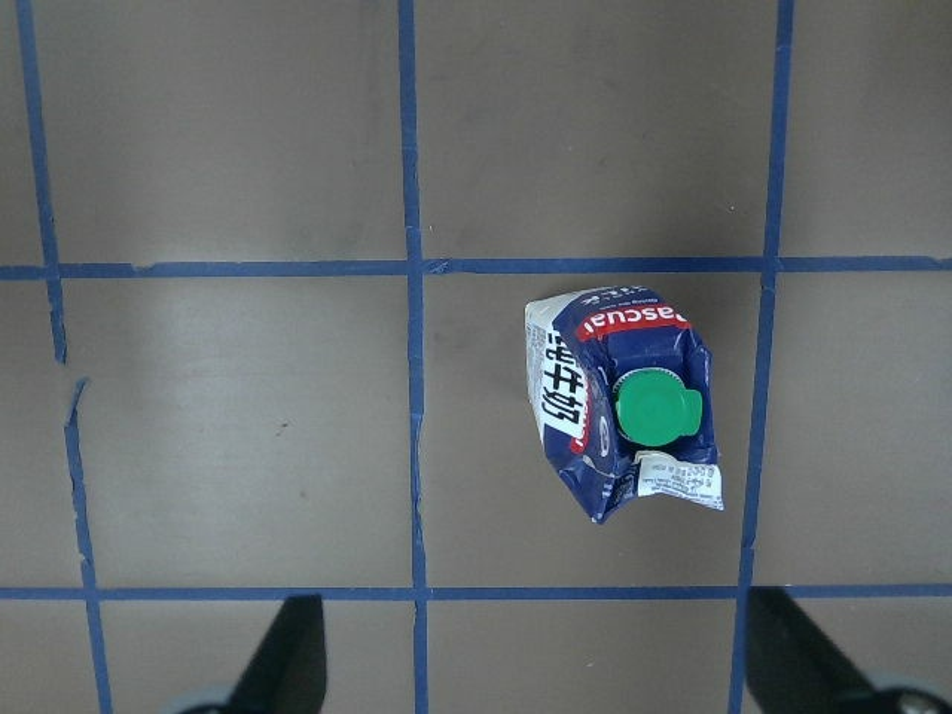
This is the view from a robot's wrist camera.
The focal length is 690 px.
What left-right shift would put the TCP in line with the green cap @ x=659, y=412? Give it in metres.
0.062 m to the right
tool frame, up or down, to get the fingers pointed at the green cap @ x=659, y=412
up
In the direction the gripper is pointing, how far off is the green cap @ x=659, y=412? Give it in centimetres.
12.7 cm
